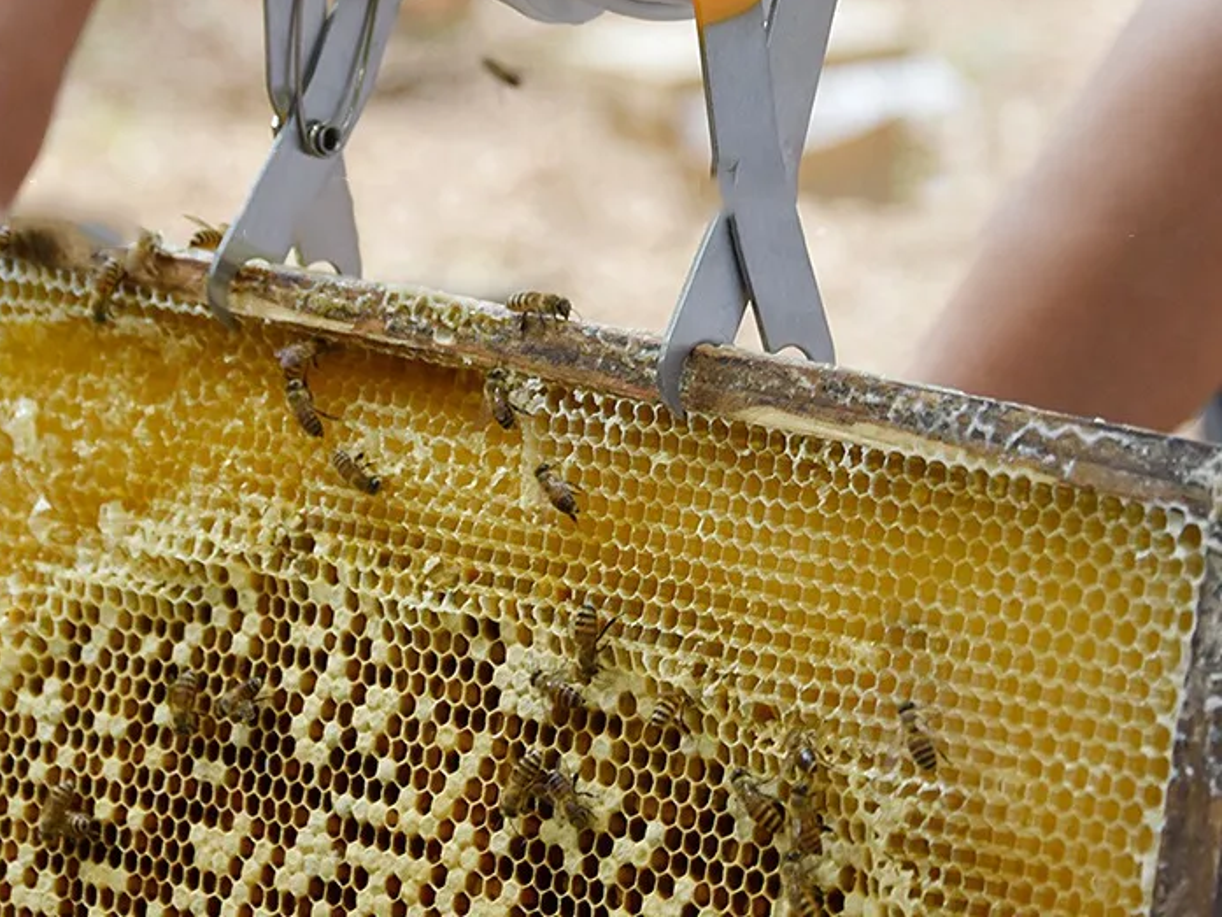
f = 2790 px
Query: Quick one: depth of point (314, 339) in centimetres? Reply in plain English.
Result: The distance from the camera to point (314, 339) is 58.1cm.
Query: The bee on wooden bar located at (121, 272) is how far from the camera in centimetres? Reply in plain English.
Result: The depth of the bee on wooden bar located at (121, 272) is 59.5cm.
Query: how far away is point (193, 369) from the camera in this shot
(in centimetres) Reply in plain English.
Result: In this image, the depth of point (193, 369) is roughly 60.0cm.
Query: In this photo, does point (321, 232) lie less than 30cm from the point the shot was taken from? Yes or no?
Result: no
Query: Distance, the bee on wooden bar located at (121, 272) to point (193, 369) in centimetres? Reply in plain English.
Result: As the crow flies, the bee on wooden bar located at (121, 272) to point (193, 369) is 2.6cm.
